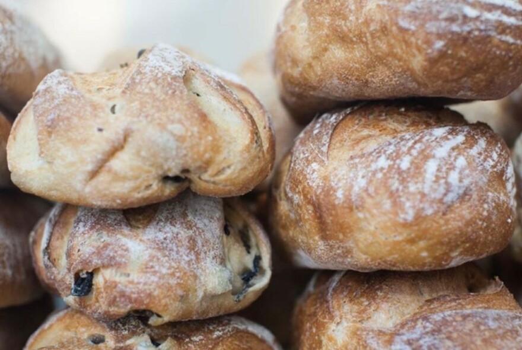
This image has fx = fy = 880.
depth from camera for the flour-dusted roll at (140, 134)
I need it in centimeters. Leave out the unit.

37.7

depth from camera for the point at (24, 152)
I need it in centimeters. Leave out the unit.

39.9

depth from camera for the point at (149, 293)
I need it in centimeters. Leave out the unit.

39.0

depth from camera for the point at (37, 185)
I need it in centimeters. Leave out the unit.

39.3

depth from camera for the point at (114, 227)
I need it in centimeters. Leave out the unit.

40.4

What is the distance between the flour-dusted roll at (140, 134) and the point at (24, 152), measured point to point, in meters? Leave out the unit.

0.060

